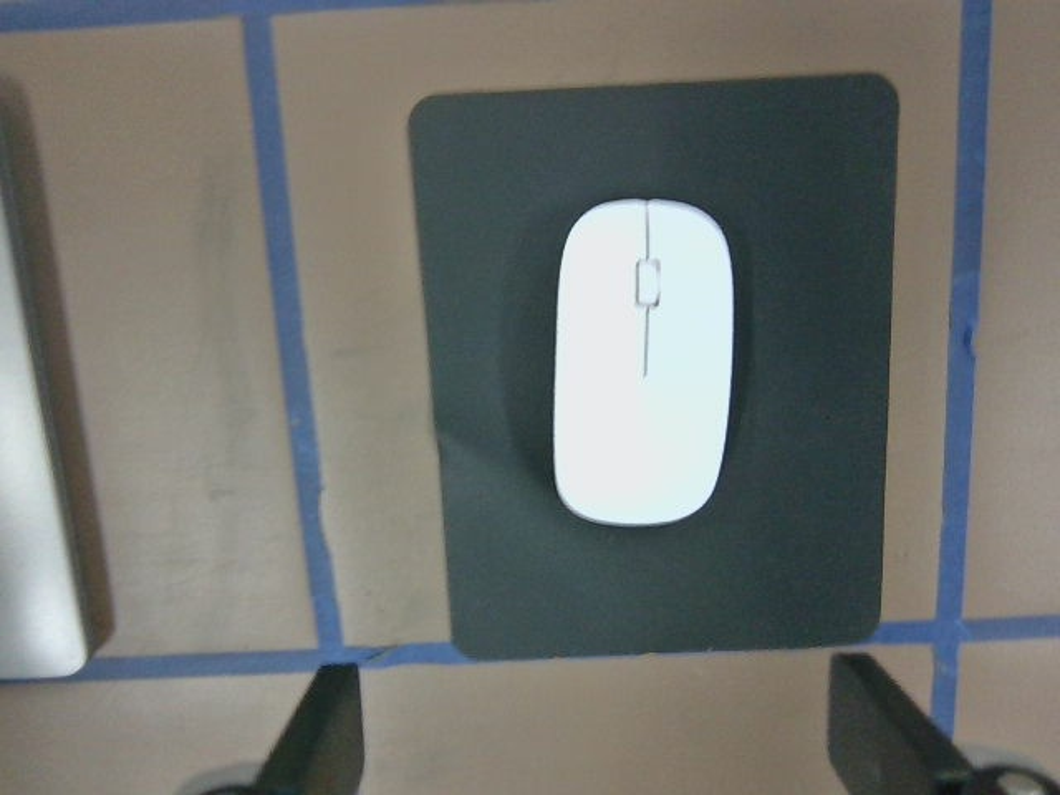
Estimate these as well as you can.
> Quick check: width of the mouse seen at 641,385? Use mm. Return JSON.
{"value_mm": 57}
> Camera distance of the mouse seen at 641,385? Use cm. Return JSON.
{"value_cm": 25.2}
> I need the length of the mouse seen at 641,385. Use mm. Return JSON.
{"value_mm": 111}
